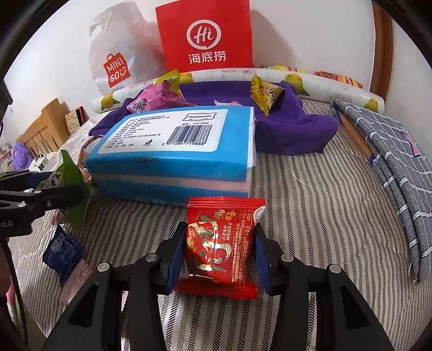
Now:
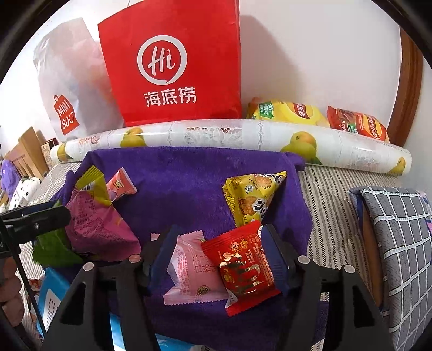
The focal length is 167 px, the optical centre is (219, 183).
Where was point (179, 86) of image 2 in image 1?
[214, 50]
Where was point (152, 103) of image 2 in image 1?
[194, 61]
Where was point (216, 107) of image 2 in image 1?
[238, 64]
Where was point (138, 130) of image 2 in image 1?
[187, 73]
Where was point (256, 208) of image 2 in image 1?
[269, 92]
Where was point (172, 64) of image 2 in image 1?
[211, 37]
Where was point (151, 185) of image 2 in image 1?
[198, 101]
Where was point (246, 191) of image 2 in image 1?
[263, 81]
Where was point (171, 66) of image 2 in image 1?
[210, 38]
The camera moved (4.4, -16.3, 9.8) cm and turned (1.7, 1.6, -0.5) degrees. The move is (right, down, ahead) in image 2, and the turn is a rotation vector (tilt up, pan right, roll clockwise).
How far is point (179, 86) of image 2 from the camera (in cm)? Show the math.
In image 1: (214, 50)
Lens distortion: too large to triangulate
Depth by eye ≈ 21.6 cm
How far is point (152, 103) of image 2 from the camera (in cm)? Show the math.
In image 1: (194, 61)
Lens distortion: too large to triangulate
Depth by eye ≈ 24.2 cm
